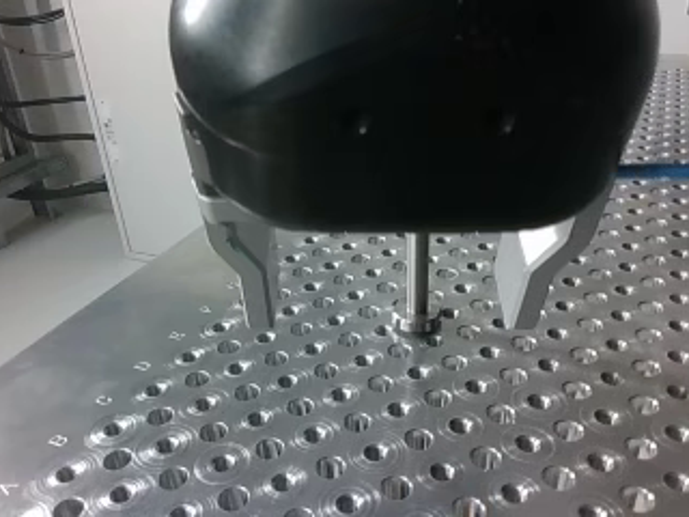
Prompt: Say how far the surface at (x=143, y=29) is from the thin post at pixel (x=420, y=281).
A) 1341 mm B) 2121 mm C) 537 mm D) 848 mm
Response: A) 1341 mm

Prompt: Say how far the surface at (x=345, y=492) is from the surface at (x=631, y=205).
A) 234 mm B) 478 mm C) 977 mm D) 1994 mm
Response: A) 234 mm

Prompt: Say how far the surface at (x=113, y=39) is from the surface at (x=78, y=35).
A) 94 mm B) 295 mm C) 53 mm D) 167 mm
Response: A) 94 mm

